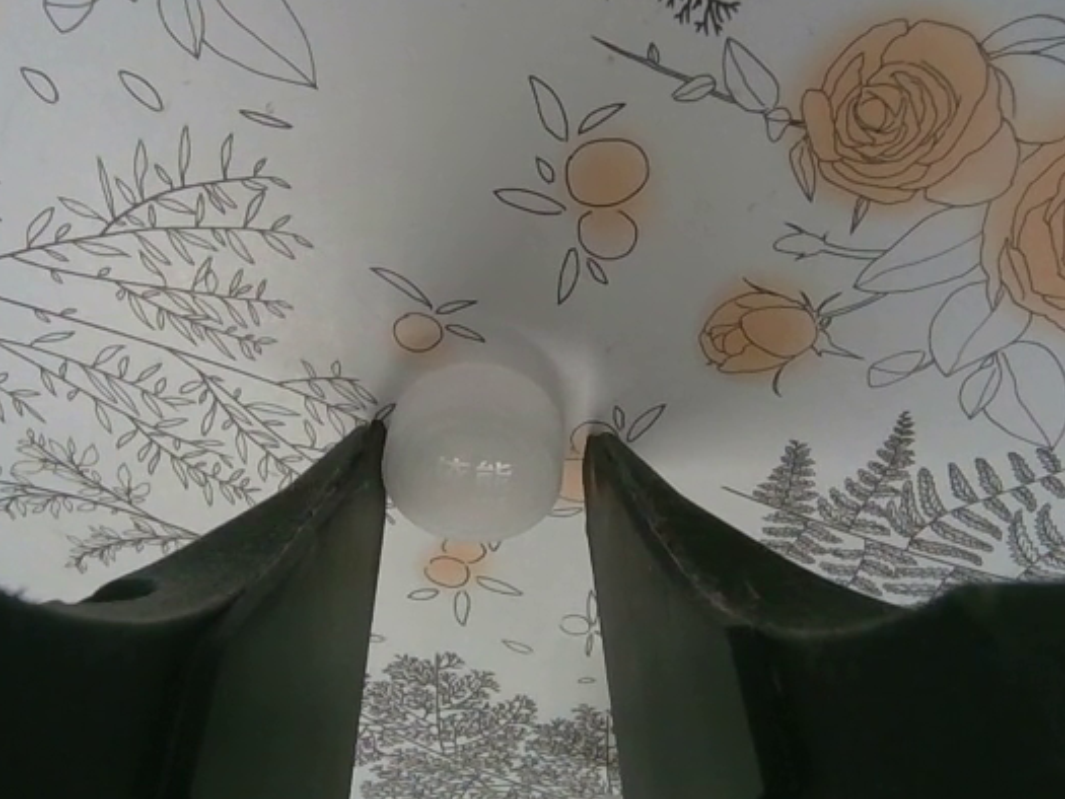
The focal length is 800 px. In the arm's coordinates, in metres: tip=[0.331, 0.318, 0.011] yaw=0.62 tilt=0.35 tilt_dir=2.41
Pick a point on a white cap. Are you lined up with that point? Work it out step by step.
White cap: at (471, 449)
Going straight down, the gripper lands at: (483, 446)
Gap right in the image ≈ -0.001 m
Gap up in the image ≈ 0.008 m
Image right, in the arm's axes = (cos(yaw), sin(yaw)) = (cos(0.62), sin(0.62)) = (0.814, 0.581)
Image up, in the arm's axes = (-sin(yaw), cos(yaw)) = (-0.581, 0.814)
Move = gap right × image right + gap up × image up = -0.001 × (0.814, 0.581) + 0.008 × (-0.581, 0.814) = (-0.005, 0.006) m
Goal = tip + move = (0.331, 0.318) + (-0.005, 0.006) = (0.326, 0.324) m
Distance to move = √((-0.005)² + 0.006²) = 0.008 m
Lined up (within 0.02 m)? 0.008 < 0.02, so yes
